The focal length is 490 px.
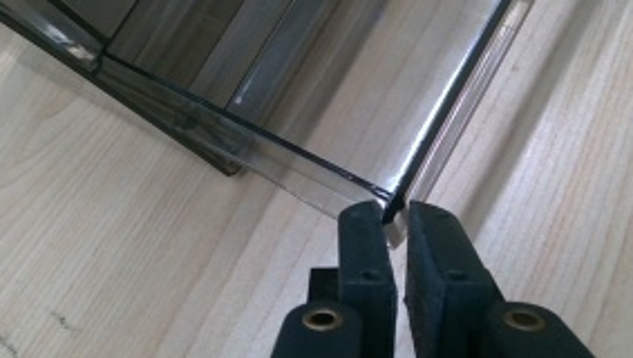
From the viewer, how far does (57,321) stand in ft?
0.61

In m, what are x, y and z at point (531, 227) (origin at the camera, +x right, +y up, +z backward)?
(0.068, -0.015, -0.148)

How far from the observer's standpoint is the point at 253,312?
16.4cm

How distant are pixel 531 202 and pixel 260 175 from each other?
0.306ft

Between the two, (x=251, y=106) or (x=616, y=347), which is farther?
(x=251, y=106)

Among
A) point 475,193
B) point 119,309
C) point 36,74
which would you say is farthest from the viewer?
point 36,74

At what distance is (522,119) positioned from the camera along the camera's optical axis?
6.27 inches

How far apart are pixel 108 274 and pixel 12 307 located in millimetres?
44

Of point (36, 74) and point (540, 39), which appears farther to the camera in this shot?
point (36, 74)

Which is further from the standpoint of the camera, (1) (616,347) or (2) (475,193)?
(2) (475,193)

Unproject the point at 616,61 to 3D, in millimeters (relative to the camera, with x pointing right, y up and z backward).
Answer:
(99, 39, -157)

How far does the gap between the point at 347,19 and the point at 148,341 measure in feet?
0.46

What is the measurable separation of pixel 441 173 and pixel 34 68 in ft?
0.61

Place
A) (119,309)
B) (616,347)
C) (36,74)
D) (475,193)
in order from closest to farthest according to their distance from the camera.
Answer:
(616,347)
(475,193)
(119,309)
(36,74)

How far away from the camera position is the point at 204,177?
0.610ft

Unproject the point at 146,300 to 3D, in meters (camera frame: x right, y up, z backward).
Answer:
(-0.062, -0.044, -0.177)

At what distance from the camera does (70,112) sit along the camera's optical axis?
21.5 cm

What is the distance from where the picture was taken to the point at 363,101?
178mm

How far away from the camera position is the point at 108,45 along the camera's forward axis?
0.12 metres

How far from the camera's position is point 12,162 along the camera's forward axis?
8.47 inches

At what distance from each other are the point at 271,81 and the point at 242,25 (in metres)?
0.03

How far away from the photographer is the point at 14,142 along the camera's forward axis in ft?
0.72

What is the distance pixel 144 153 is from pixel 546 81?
0.497 feet
